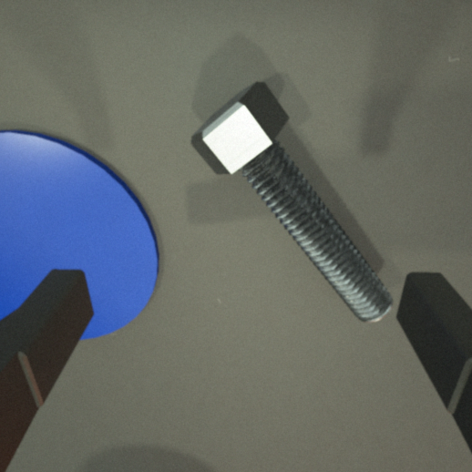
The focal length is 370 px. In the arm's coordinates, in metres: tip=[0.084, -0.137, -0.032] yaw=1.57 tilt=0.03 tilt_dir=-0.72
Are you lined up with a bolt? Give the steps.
Bolt: pixel (289, 194)
Where the gripper would land: (247, 216)
Error right in the image ≈ 0.013 m
Error up in the image ≈ 0.016 m
Image right, in the arm's axes = (cos(yaw), sin(yaw)) = (cos(1.57), sin(1.57)) = (0.001, 1.000)
Image up, in the arm's axes = (-sin(yaw), cos(yaw)) = (-1.000, 0.001)
Move = error right × image right + error up × image up = 0.013 × (0.001, 1.000) + 0.016 × (-1.000, 0.001) = (-0.016, 0.013) m
Target = tip + move = (0.084, -0.137) + (-0.016, 0.013) = (0.068, -0.124) m
Distance to move = √((-0.016)² + 0.013²) = 0.021 m
Lined up (within 0.02 m)? 0.021 ≥ 0.02, so no
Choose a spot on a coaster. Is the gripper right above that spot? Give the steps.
Coaster: pixel (35, 225)
Where the gripper would land: (247, 216)
Error right in the image ≈ -0.081 m
Error up in the image ≈ -0.003 m
Image right, in the arm's axes = (cos(yaw), sin(yaw)) = (cos(1.57), sin(1.57)) = (0.001, 1.000)
Image up, in the arm's axes = (-sin(yaw), cos(yaw)) = (-1.000, 0.001)
Move = error right × image right + error up × image up = -0.081 × (0.001, 1.000) + (-0.003) × (-1.000, 0.001) = (0.003, -0.081) m
Target = tip + move = (0.084, -0.137) + (0.003, -0.081) = (0.087, -0.218) m
Distance to move = √(0.003² + (-0.081)²) = 0.081 m
Lined up (within 0.02 m)? 0.081 ≥ 0.02, so no
